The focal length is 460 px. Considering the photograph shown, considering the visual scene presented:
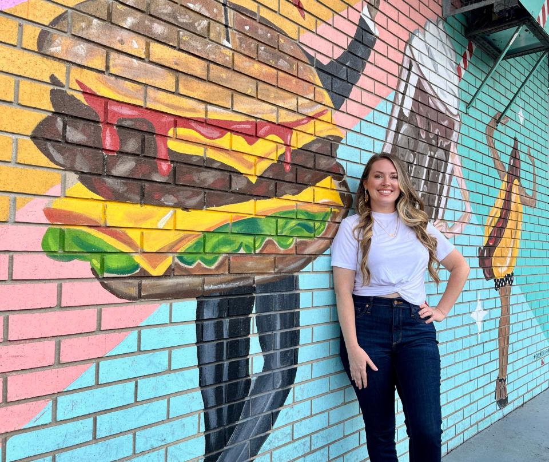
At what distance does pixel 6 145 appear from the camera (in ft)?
4.74

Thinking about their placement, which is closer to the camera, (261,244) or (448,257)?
(261,244)

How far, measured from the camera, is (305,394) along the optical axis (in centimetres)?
250

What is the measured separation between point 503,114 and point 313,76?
9.62ft

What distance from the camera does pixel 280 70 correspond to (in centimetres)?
236

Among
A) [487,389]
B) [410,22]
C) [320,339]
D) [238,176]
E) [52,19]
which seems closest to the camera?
[52,19]

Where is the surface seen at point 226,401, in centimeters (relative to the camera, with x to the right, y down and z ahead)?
(-22, 77, 209)

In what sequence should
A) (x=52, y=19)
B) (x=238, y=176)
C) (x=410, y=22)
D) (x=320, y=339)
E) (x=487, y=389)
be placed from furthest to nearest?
(x=487, y=389) → (x=410, y=22) → (x=320, y=339) → (x=238, y=176) → (x=52, y=19)

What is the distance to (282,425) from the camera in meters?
2.35

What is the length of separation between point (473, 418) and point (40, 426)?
12.2 ft

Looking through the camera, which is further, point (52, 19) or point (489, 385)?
point (489, 385)

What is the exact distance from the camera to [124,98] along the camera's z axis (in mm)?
1733

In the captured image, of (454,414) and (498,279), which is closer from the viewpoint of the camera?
(454,414)

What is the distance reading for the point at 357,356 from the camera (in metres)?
2.49

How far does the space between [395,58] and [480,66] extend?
1.63 m

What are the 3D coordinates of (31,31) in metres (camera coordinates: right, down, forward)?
(-0.79, -0.65, 1.50)

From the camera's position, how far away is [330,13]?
267cm

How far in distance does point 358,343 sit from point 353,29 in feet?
6.21

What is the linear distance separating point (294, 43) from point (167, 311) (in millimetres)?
1540

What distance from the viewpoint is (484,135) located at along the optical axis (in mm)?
4336

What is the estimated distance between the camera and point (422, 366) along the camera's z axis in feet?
8.09

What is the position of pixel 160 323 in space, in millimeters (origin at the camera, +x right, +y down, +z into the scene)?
(-454, 369, 1835)

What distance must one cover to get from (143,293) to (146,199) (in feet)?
1.20
